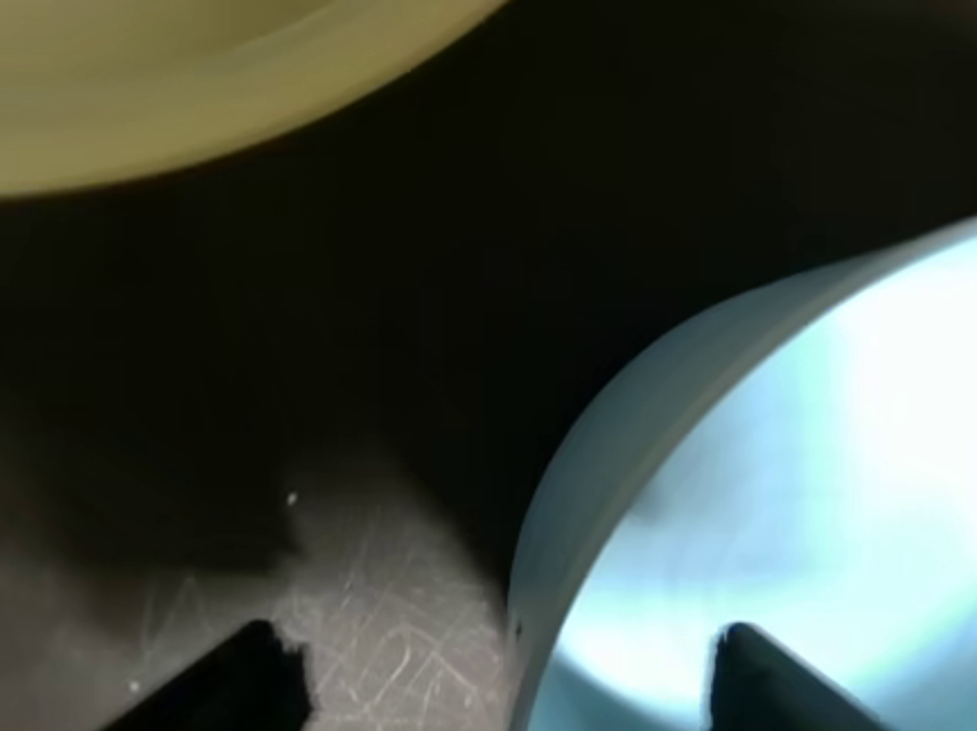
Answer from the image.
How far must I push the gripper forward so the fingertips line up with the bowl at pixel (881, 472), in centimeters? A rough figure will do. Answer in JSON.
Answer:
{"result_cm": 3}
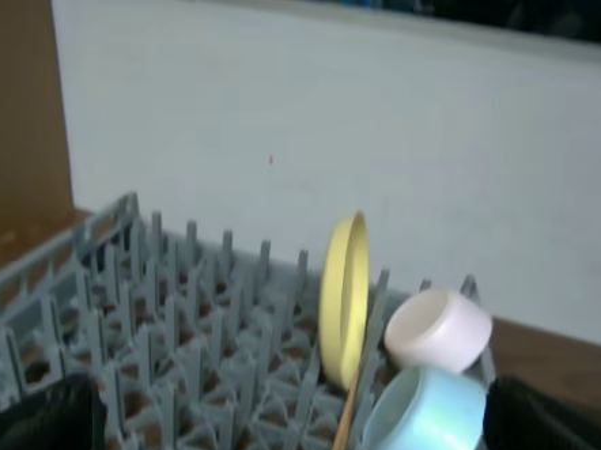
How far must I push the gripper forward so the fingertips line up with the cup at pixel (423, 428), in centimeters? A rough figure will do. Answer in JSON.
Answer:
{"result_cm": 16}
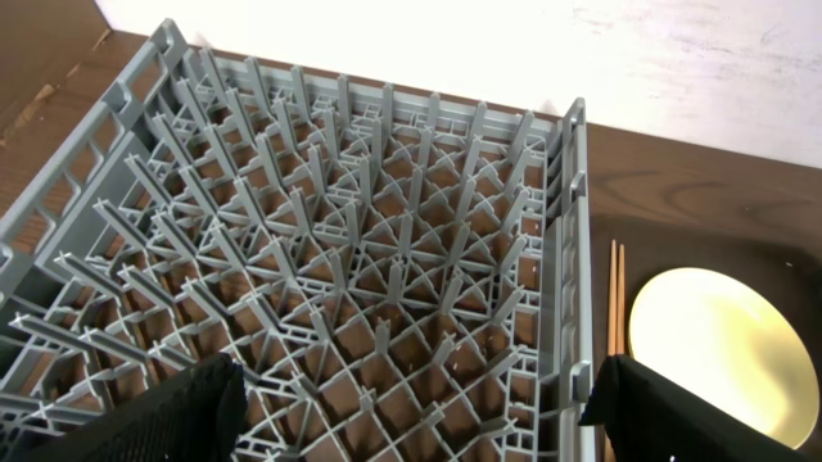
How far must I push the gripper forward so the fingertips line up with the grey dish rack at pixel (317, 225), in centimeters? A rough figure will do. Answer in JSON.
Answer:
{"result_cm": 34}
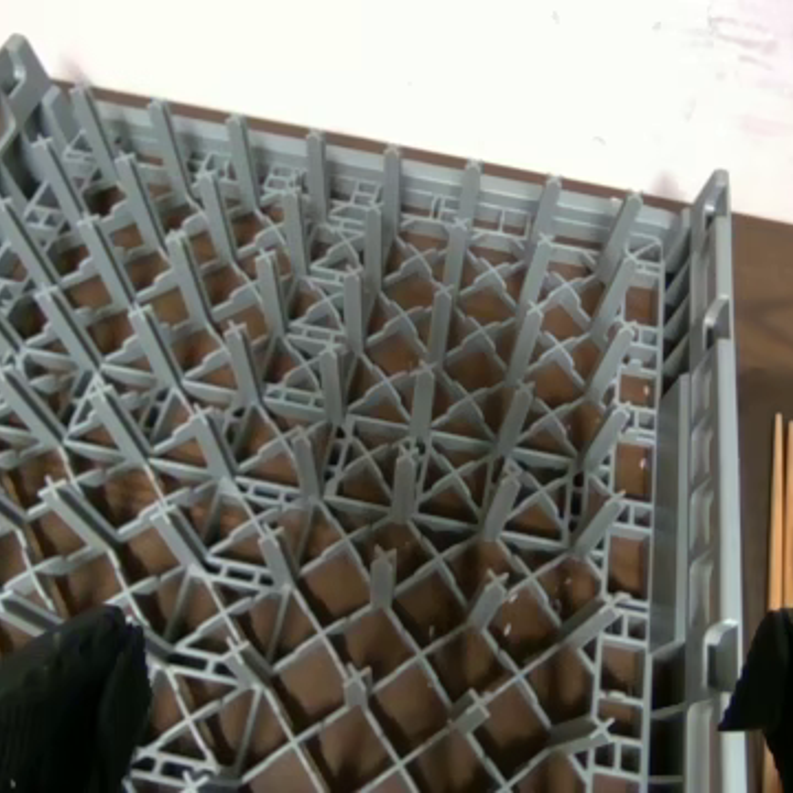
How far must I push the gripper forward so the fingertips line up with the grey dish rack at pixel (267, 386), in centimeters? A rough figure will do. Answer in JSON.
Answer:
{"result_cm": 34}
